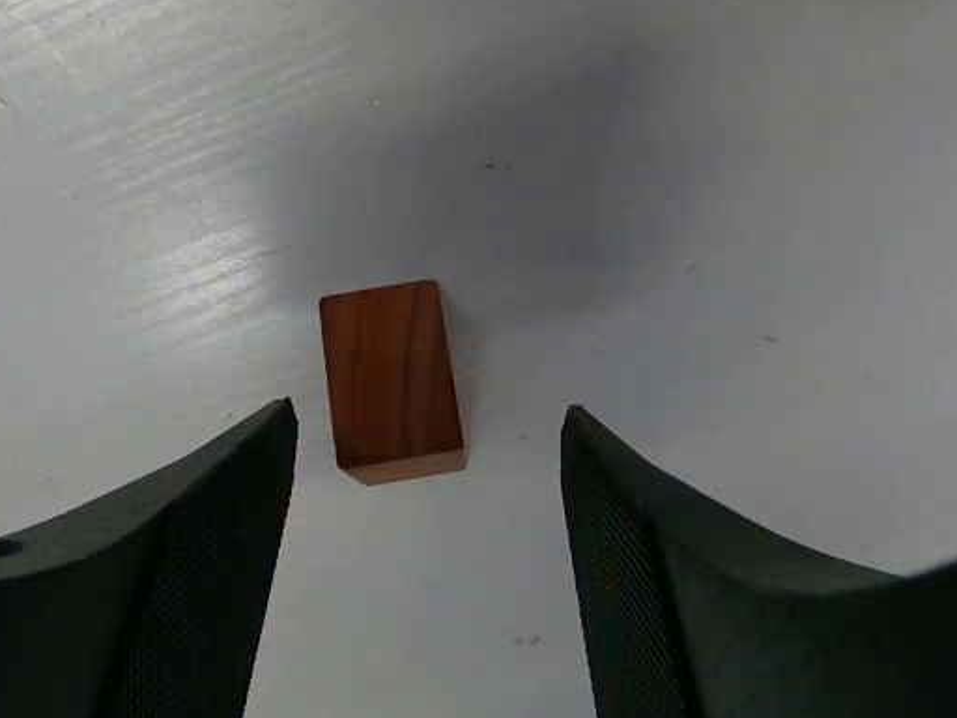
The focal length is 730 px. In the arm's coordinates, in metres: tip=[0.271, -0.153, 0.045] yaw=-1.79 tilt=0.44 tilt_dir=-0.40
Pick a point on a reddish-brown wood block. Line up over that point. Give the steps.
Reddish-brown wood block: at (391, 389)
Going straight down, the gripper lands at: (419, 348)
Gap right in the image ~ -0.007 m
Gap up in the image ~ -0.009 m
Image right, in the arm's axes = (cos(yaw), sin(yaw)) = (cos(-1.79), sin(-1.79)) = (-0.217, -0.976)
Image up, in the arm's axes = (-sin(yaw), cos(yaw)) = (0.976, -0.217)
Move = gap right * image right + gap up * image up = -0.007 * (-0.217, -0.976) + (-0.009) * (0.976, -0.217) = (-0.007, 0.009) m
New position = tip + move = (0.271, -0.153) + (-0.007, 0.009) = (0.264, -0.144) m
Distance to move = sqrt((-0.007)**2 + 0.009**2) = 0.011 m
Lined up to begin with (within 0.02 m)? 0.011 < 0.02, so yes
